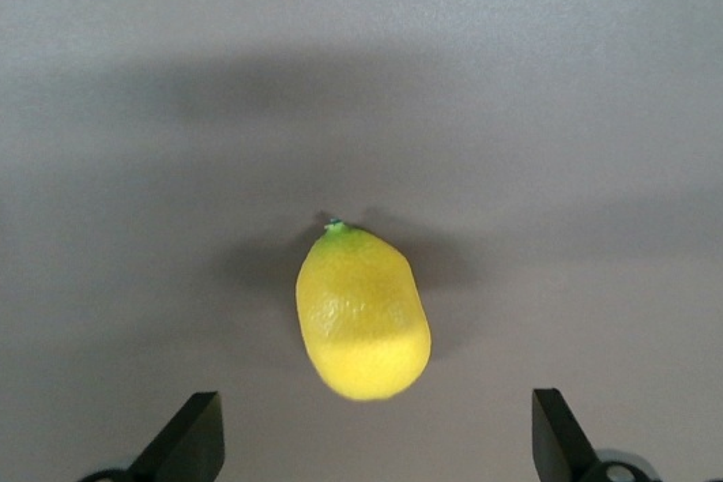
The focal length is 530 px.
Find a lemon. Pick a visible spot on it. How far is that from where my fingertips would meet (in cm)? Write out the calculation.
Where the fingertips would meet: pixel (378, 396), depth ≈ 16.4 cm
Lemon: pixel (365, 332), depth ≈ 23.4 cm
Forward = object depth - fingertip depth = 23.4 - 16.4 = 7.0 cm
Right of the fingertips ≈ -1.0 cm
Down from the fingertips ≈ -0.3 cm
Distance = √(forward² + right² + down²) = √(7.0² + (-1.0)² + (-0.3)²) = 7.1 cm
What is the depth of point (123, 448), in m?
0.319
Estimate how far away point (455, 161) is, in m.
0.267
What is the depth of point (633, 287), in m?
0.292
